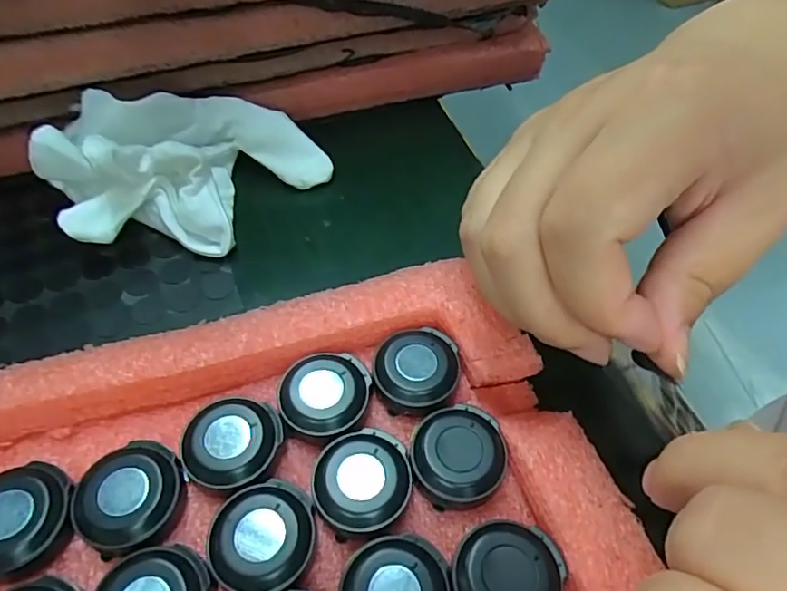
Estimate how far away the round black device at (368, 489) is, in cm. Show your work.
Opposite edges: (362, 429), (361, 536)
True size ≈ 3.3 cm
Apparent size = √((362 − 361)² + (536 − 429)²) = 107 px
Focal length ≈ 560 px
Distance from the camera = focal length × true size / apparent size = 560 × 3.3 / 107 = 17.3 cm
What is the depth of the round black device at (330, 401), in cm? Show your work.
Opposite edges: (278, 395), (370, 395)
True size ≈ 3.1 cm
Apparent size = 370 − 278 = 92 px
Distance from the camera = focal length × true size / apparent size = 560 × 3.1 / 92 = 18.9 cm
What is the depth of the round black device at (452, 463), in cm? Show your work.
Opposite edges: (458, 405), (458, 508)
True size ≈ 3.3 cm
Apparent size = 508 − 405 = 103 px
Distance from the camera = focal length × true size / apparent size = 560 × 3.3 / 103 = 17.9 cm
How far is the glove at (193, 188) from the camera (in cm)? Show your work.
Opposite edges: (27, 151), (333, 174)
True size ≈ 13.5 cm
Apparent size = √((333 − 27)² + (174 − 151)²) = 307 px
Distance from the camera = focal length × true size / apparent size = 560 × 13.5 / 307 = 24.6 cm
